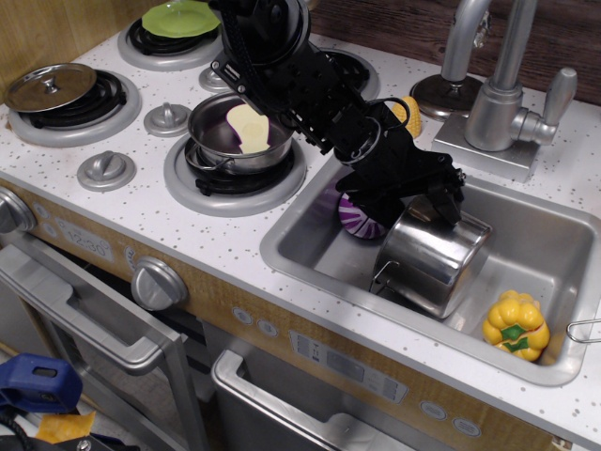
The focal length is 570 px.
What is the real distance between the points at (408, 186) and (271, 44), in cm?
19.7
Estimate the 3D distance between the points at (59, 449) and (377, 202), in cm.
30.0
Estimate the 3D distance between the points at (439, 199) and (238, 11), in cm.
22.7
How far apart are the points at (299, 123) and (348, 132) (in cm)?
4.0
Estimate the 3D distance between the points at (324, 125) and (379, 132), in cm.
4.2
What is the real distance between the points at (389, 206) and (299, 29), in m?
0.227
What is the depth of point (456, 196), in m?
0.457
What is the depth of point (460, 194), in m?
0.459
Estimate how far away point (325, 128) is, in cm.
38.3
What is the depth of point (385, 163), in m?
0.412
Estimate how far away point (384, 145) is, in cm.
41.2
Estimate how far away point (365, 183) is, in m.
0.450
